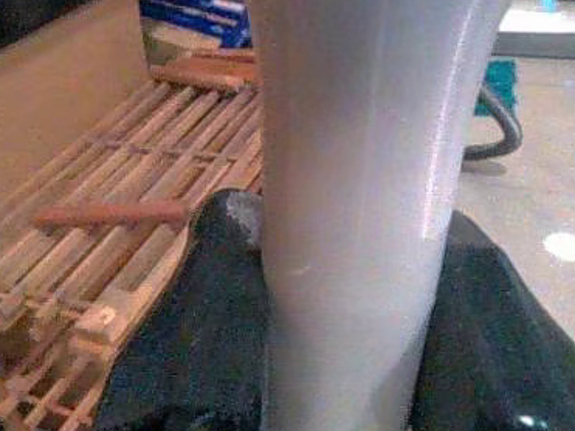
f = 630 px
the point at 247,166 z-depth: 733 millimetres
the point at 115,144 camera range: 794 millimetres
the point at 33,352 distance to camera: 723 millimetres
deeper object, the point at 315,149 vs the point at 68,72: the point at 68,72
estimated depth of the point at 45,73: 774 millimetres
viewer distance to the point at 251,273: 70 millimetres
